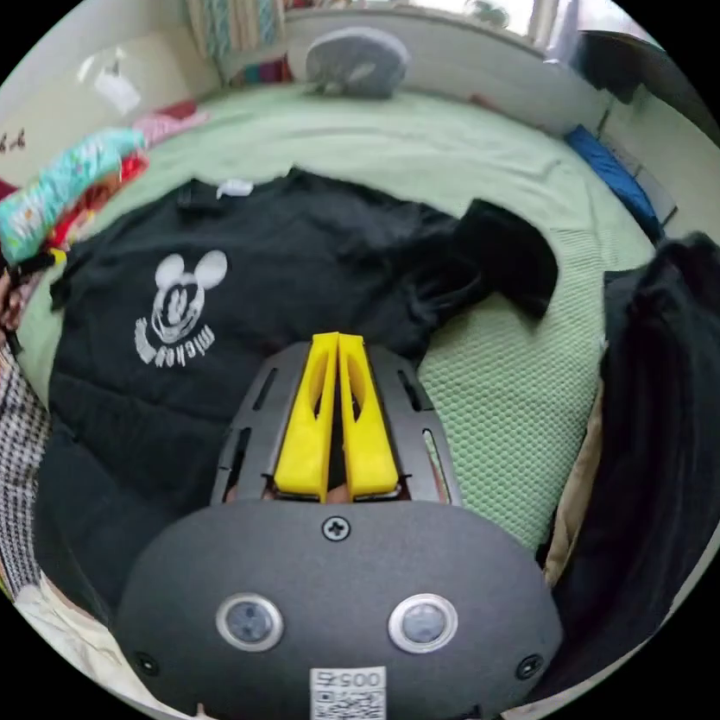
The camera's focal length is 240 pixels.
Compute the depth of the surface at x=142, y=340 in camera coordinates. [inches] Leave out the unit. 9.0
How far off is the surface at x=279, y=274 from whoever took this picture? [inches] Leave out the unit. 10.0
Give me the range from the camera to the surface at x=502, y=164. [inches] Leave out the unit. 14.6
